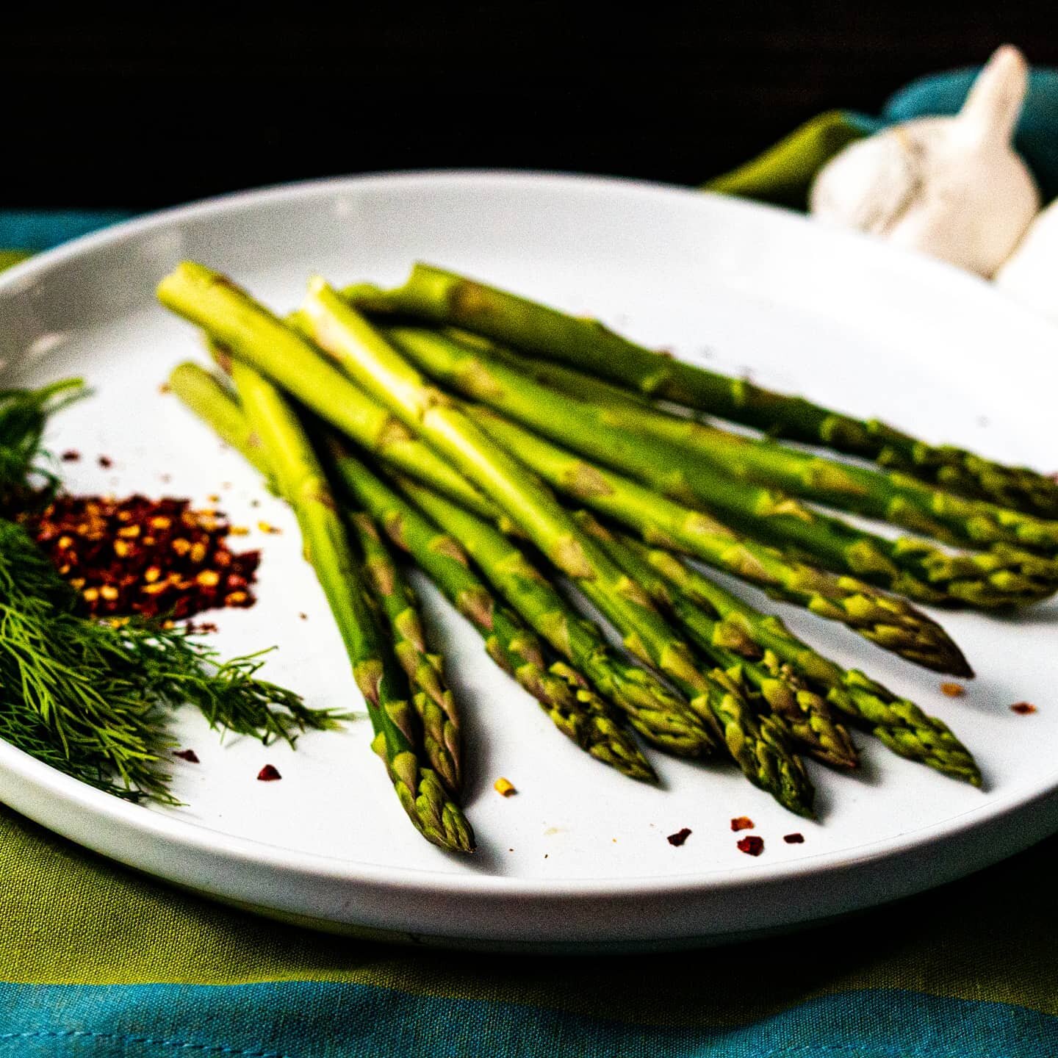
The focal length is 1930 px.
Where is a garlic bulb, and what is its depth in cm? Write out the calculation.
Location: (940, 178)
Edge pixels: (820, 218), (1010, 144)
Size in the image = sqrt((1010 - 820)**2 + (218 - 144)**2) = 204 px
Physical size ~ 5.3 cm
Depth = focal length * physical size / size in the image = 1930 * 5.3 / 204 = 50.1 cm
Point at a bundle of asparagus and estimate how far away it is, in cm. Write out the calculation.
Location: (654, 510)
Edge pixels: (172, 383), (959, 649)
Size in the image = sqrt((959 - 172)**2 + (649 - 383)**2) = 831 px
Physical size ~ 16.6 cm
Depth = focal length * physical size / size in the image = 1930 * 16.6 / 831 = 38.6 cm
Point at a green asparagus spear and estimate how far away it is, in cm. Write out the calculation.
Location: (555, 538)
Edge pixels: (310, 283), (810, 812)
Size in the image = sqrt((810 - 310)**2 + (812 - 283)**2) = 728 px
Physical size ~ 14.2 cm
Depth = focal length * physical size / size in the image = 1930 * 14.2 / 728 = 37.6 cm
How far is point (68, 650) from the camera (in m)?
0.354
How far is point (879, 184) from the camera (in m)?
0.506
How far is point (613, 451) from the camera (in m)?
0.395
